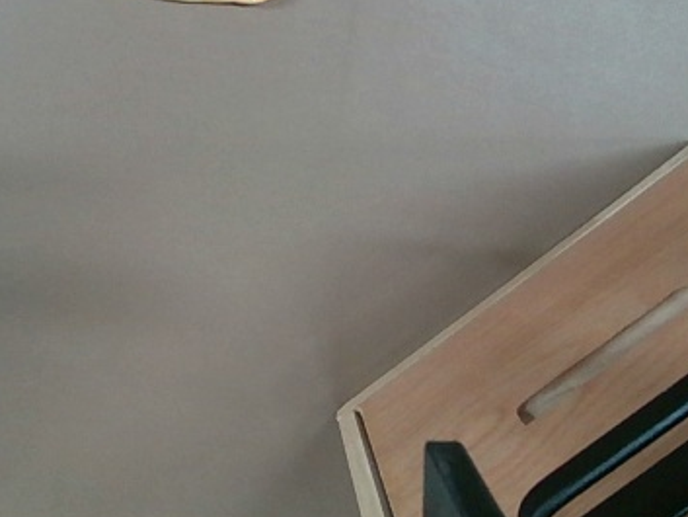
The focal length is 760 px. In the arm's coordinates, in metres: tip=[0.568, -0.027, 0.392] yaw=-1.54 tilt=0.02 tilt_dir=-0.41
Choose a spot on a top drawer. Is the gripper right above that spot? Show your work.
Top drawer: at (638, 373)
Going straight down, the gripper lands at: (229, 171)
Gap right in the image ≈ 0.207 m
Gap up in the image ≈ -0.078 m
Image right, in the arm's axes = (cos(yaw), sin(yaw)) = (cos(-1.54), sin(-1.54)) = (0.031, -1.000)
Image up, in the arm's axes = (-sin(yaw), cos(yaw)) = (1.000, 0.031)
Move = gap right × image right + gap up × image up = 0.207 × (0.031, -1.000) + (-0.078) × (1.000, 0.031) = (-0.072, -0.209) m
Target = tip + move = (0.568, -0.027) + (-0.072, -0.209) = (0.496, -0.236) m
Distance to move = √((-0.072)² + (-0.209)²) = 0.221 m
Lined up (within 0.02 m)? 0.221 ≥ 0.02, so no
